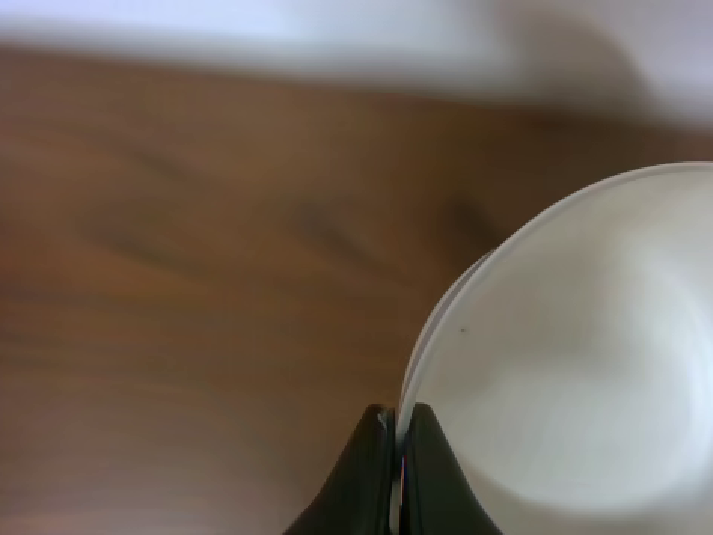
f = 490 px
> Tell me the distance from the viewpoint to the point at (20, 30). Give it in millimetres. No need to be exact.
278 millimetres
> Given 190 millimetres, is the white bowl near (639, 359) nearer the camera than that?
Yes
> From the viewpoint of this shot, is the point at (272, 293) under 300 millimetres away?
Yes
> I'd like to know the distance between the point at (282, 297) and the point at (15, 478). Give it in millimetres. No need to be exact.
143 millimetres
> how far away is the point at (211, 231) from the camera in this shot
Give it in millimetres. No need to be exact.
259 millimetres
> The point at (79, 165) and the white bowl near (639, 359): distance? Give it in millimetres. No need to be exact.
270 millimetres
